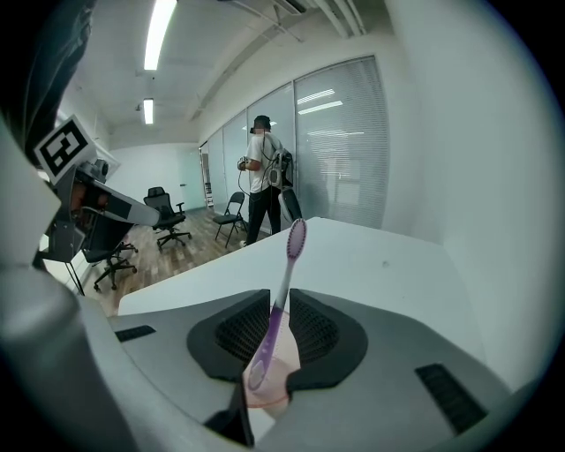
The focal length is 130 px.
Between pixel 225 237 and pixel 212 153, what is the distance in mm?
2693

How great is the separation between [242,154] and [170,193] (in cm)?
319.1

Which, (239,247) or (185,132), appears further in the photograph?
(185,132)

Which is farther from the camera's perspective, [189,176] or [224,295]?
[189,176]

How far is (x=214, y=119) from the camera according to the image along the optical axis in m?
2.909

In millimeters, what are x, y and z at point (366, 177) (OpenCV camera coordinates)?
(881, -461, 1189)

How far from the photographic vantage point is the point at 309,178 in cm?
164.9

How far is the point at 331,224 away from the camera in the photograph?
1.902 feet

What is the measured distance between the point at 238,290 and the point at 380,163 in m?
1.515

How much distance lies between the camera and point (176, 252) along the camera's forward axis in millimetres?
1739

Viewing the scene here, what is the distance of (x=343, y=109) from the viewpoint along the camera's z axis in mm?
1109

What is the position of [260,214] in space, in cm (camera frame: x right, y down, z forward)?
(-23.3, -10.3, 154.6)

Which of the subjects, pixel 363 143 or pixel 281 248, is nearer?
pixel 281 248

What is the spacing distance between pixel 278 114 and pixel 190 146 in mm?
3998

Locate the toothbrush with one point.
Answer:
(267, 340)

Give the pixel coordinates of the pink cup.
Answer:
[270,390]

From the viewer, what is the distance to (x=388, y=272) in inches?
10.28

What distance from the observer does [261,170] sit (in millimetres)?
1349

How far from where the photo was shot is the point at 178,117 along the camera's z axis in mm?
3189
